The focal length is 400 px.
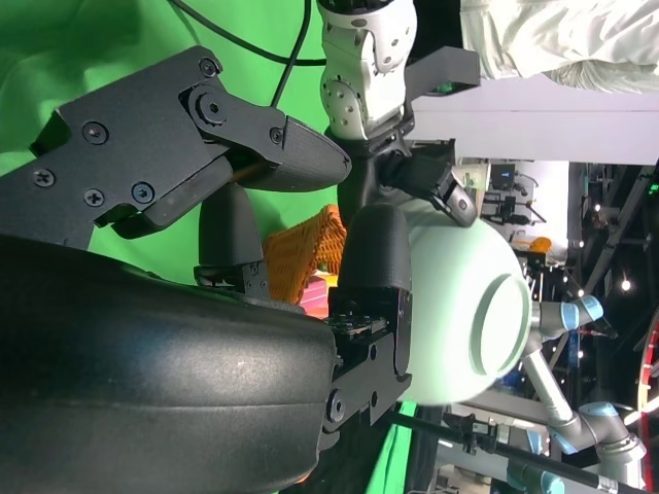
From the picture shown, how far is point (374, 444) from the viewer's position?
87.3 centimetres

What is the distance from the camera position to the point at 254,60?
0.431 meters

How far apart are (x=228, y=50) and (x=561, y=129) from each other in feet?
7.447

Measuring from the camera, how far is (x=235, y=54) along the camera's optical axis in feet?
1.312

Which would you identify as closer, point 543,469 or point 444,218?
point 444,218

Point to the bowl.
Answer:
[463, 313]

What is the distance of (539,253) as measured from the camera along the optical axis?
298.8 centimetres

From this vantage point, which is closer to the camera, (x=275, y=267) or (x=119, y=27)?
(x=119, y=27)

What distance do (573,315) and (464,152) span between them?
168.1 cm

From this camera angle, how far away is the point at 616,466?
4.219 ft

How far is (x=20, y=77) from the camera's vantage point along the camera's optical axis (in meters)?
0.229

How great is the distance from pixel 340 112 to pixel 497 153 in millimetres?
2395

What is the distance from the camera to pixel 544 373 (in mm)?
1301

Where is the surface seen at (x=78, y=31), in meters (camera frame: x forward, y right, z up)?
(0.257, -0.166, 0.140)

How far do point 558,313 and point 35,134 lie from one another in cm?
117.5

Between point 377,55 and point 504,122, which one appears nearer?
point 377,55

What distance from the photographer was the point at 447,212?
320 mm

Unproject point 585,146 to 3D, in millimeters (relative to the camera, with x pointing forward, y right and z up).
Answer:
(2189, 1390, 551)
